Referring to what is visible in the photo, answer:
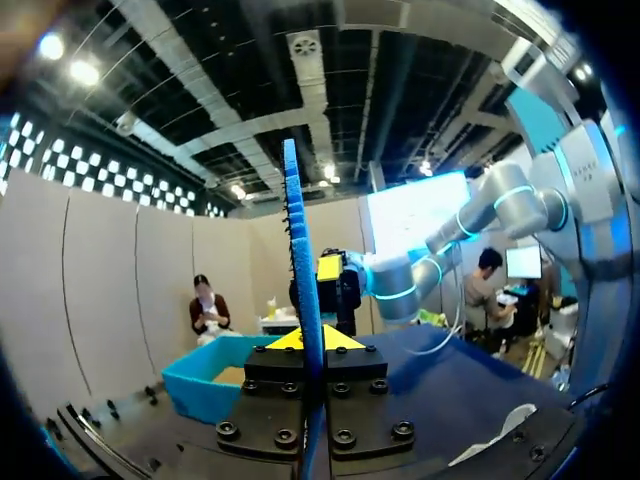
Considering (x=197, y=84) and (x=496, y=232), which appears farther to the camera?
(x=197, y=84)

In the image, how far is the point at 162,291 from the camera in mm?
1642

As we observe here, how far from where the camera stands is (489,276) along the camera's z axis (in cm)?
137.1

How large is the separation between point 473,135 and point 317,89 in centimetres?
455.5

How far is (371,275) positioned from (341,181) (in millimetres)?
6428

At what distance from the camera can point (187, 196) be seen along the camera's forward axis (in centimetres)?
542.6

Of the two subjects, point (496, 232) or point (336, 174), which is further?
point (336, 174)

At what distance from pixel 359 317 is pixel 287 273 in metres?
1.035

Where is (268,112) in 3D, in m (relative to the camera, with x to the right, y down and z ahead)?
(-1.082, -2.897, 3.878)

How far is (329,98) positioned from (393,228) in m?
3.416

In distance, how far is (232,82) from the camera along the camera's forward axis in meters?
2.940

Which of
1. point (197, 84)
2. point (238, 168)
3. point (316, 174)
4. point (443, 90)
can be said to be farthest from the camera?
point (316, 174)

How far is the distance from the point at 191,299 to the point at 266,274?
3.406ft

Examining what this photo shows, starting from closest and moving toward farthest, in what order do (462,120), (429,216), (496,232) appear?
1. (429,216)
2. (496,232)
3. (462,120)

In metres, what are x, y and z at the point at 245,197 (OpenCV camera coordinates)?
(-2.461, -1.616, 6.764)

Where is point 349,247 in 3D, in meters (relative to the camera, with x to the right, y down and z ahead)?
(0.361, 0.028, 2.414)

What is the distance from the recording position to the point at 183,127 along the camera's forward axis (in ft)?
11.749

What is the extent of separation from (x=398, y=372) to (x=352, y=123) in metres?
5.121

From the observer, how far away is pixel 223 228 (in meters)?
2.524

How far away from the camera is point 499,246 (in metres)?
1.902

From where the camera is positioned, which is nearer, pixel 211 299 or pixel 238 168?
pixel 211 299

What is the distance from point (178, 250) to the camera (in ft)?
6.328

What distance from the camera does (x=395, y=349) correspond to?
2.432 feet
